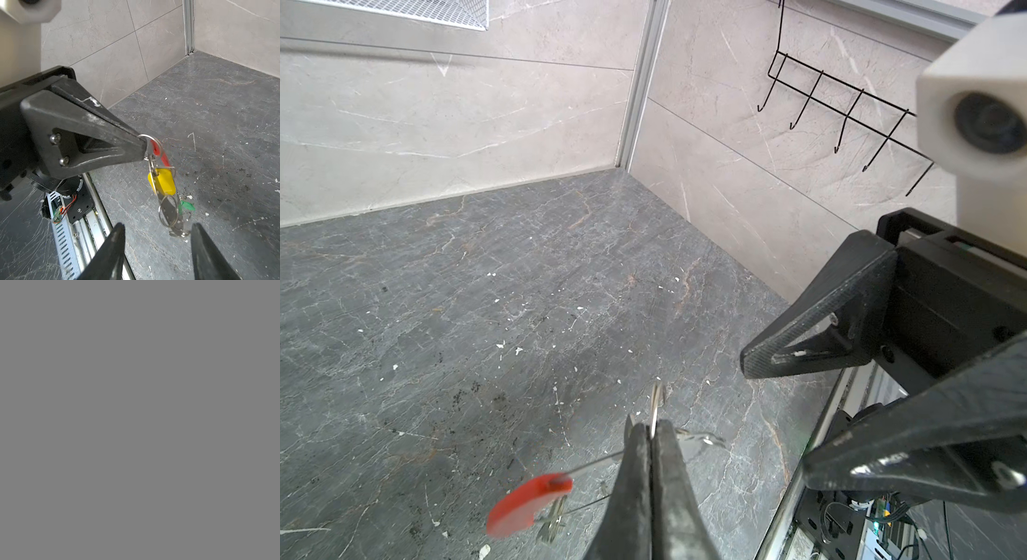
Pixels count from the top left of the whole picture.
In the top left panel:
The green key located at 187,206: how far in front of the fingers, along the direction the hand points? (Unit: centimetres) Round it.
20 cm
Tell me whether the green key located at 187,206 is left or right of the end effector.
Right
